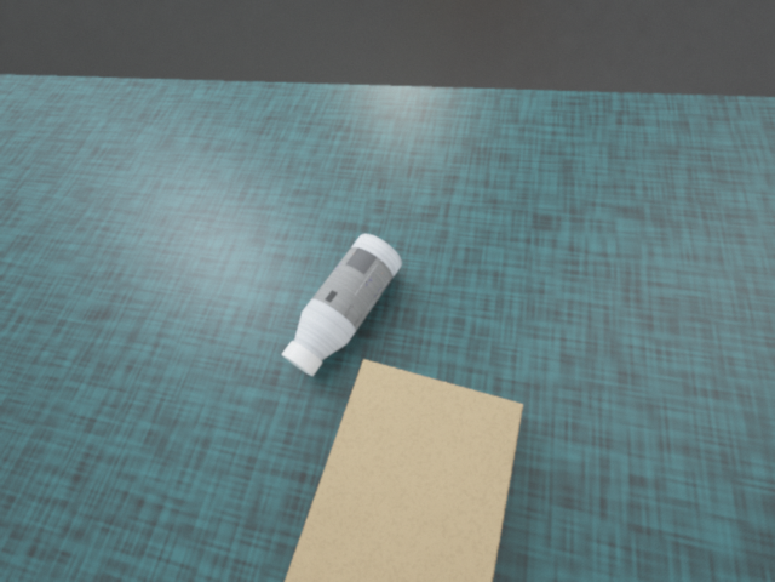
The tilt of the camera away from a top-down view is 28°.
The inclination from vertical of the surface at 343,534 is 90°.
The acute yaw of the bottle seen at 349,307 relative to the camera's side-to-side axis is 57°.
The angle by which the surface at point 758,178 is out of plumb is 90°.
